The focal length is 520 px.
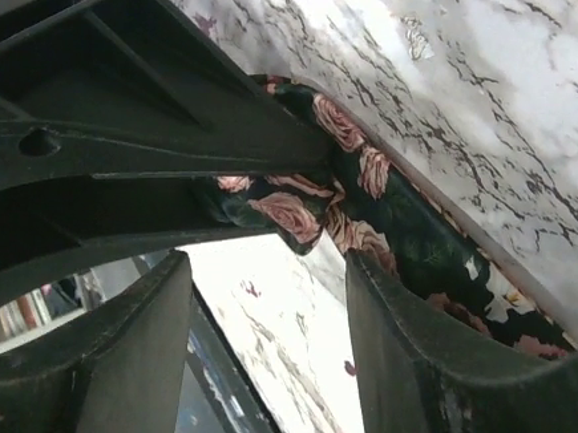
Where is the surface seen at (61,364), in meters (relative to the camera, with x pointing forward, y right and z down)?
(0.073, -0.032, 0.021)

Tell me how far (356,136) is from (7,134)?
0.089 metres

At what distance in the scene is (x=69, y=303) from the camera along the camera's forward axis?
203.7cm

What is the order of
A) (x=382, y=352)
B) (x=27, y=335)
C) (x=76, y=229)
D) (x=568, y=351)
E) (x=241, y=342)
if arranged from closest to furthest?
(x=382, y=352) → (x=568, y=351) → (x=76, y=229) → (x=241, y=342) → (x=27, y=335)

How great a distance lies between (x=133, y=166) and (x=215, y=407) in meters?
0.369

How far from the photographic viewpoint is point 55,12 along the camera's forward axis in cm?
15.3

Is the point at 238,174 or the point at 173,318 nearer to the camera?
the point at 173,318

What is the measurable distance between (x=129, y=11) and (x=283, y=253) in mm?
116

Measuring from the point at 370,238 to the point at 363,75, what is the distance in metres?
0.047

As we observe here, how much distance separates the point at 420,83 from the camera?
125mm

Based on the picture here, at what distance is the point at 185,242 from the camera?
178mm

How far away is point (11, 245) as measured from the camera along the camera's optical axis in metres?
0.157

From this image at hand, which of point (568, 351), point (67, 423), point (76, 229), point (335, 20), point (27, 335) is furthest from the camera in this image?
point (27, 335)

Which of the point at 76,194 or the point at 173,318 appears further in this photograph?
the point at 76,194

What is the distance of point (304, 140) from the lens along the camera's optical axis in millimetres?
153

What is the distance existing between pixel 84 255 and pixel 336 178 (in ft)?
0.275

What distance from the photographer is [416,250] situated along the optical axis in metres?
0.139

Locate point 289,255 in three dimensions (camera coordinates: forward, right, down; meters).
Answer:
(0.225, 0.000, 0.017)

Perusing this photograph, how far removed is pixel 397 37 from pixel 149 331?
0.287 feet

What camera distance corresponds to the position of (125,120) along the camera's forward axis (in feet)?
0.457

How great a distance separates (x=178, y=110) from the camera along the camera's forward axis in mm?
144

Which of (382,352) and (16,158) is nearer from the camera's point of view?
(382,352)

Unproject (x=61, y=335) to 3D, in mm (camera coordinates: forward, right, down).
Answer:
(89, -38, 20)
